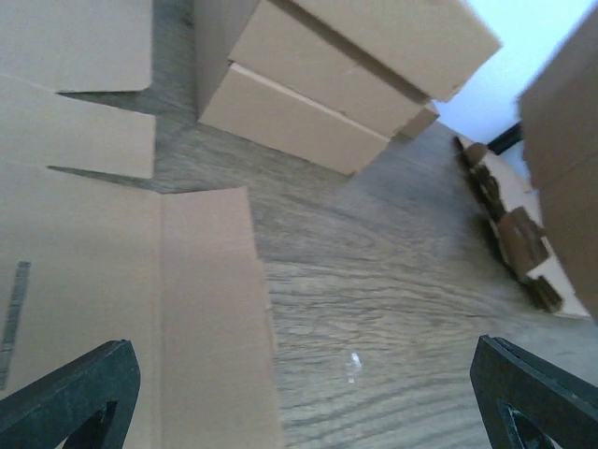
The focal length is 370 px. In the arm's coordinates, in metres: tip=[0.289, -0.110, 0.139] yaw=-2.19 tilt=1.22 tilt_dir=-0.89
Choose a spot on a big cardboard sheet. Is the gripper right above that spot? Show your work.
Big cardboard sheet: at (49, 128)
Spot straight below the gripper: (154, 436)
Gap right in the image ~ -0.107 m
Gap up in the image ~ 0.155 m
Image right, in the arm's axes = (cos(yaw), sin(yaw)) = (cos(-2.19), sin(-2.19)) = (-0.580, -0.814)
Image up, in the arm's axes = (-sin(yaw), cos(yaw)) = (0.814, -0.580)
Move = gap right * image right + gap up * image up = -0.107 * (-0.580, -0.814) + 0.155 * (0.814, -0.580) = (0.188, -0.003) m
Target = tip + move = (0.289, -0.110) + (0.188, -0.003) = (0.477, -0.113) m
Distance to move = sqrt(0.188**2 + (-0.003)**2) = 0.188 m
Lined up (within 0.02 m)? 0.188 >= 0.02, so no
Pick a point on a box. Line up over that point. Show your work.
Box: at (433, 42)
Spot straight below the gripper: (154, 436)
Gap right in the image ~ 0.090 m
Gap up in the image ~ 0.239 m
Image right, in the arm's axes = (cos(yaw), sin(yaw)) = (cos(-2.19), sin(-2.19)) = (-0.580, -0.814)
Image up, in the arm's axes = (-sin(yaw), cos(yaw)) = (0.814, -0.580)
Move = gap right * image right + gap up * image up = 0.090 * (-0.580, -0.814) + 0.239 * (0.814, -0.580) = (0.142, -0.212) m
Target = tip + move = (0.289, -0.110) + (0.142, -0.212) = (0.431, -0.322) m
Distance to move = sqrt(0.142**2 + (-0.212)**2) = 0.255 m
Lined up to begin with (within 0.02 m)? 0.255 >= 0.02, so no
